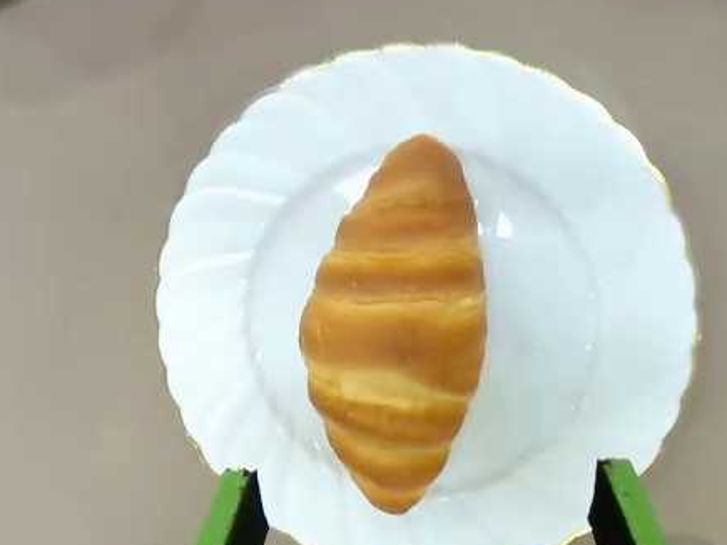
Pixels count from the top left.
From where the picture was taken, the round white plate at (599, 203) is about 9in away.
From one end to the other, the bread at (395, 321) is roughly 5in.
